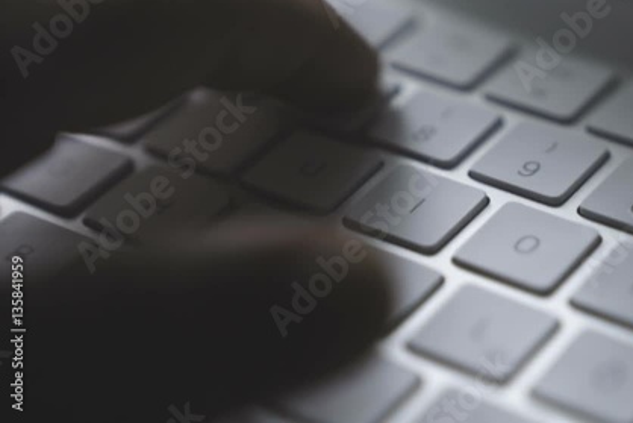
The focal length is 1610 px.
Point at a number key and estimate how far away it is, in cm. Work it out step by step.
Position in the image: (539, 162)
Opposite edges: (473, 167), (606, 158)
Size in pixels = √((606 − 473)² + (167 − 158)²) = 133 px
Physical size ≈ 2.0 cm
Depth = focal length × physical size / size in pixels = 1610 × 2.0 / 133 = 24.2 cm
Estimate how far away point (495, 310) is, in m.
0.222
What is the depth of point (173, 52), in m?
0.253
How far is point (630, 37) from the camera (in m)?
0.266
